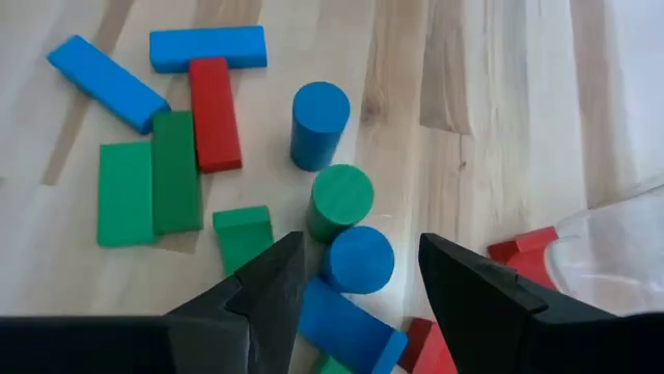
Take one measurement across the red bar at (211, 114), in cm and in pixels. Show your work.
Real size ≈ 2.4 cm
Edge pixels: (194, 117), (233, 112)
Size in the image = √((233 − 194)² + (117 − 112)²) = 39 px
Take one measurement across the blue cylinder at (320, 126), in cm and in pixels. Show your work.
Real size ≈ 2.7 cm
Edge pixels: (292, 125), (343, 128)
Size in the image = √((343 − 292)² + (128 − 125)²) = 51 px
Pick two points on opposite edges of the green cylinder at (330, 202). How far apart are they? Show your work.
Real size ≈ 2.8 cm
Edge pixels: (310, 198), (369, 211)
Size in the image = √((369 − 310)² + (211 − 198)²) = 60 px
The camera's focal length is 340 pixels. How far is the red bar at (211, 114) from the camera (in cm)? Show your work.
Distance from the camera = focal length × real size / size in the image = 340 × 2.4 / 39 = 20.9 cm
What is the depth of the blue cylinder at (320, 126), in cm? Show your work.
Distance from the camera = focal length × real size / size in the image = 340 × 2.7 / 51 = 18.0 cm
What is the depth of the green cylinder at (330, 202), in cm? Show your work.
Distance from the camera = focal length × real size / size in the image = 340 × 2.8 / 60 = 15.9 cm
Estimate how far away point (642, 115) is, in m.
0.273
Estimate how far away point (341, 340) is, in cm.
18.3
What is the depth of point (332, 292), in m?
0.188
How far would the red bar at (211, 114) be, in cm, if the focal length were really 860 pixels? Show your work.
Distance from the camera = focal length × real size / size in the image = 860 × 2.4 / 39 = 52.9 cm
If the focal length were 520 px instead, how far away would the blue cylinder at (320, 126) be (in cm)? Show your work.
Distance from the camera = focal length × real size / size in the image = 520 × 2.7 / 51 = 27.5 cm
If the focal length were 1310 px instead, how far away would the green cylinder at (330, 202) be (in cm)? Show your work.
Distance from the camera = focal length × real size / size in the image = 1310 × 2.8 / 60 = 61.1 cm
